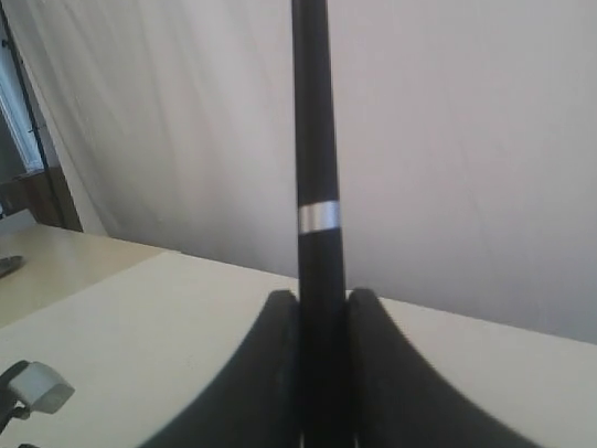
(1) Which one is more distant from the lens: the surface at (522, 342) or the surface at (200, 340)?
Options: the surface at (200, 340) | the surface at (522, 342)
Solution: the surface at (200, 340)
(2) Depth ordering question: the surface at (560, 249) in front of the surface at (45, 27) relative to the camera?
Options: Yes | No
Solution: Yes
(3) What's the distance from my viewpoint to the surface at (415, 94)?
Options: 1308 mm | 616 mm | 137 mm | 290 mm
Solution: 616 mm
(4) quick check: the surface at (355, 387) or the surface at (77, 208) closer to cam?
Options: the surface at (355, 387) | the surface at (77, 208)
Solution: the surface at (355, 387)
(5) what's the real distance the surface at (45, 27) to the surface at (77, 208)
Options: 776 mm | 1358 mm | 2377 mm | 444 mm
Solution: 776 mm
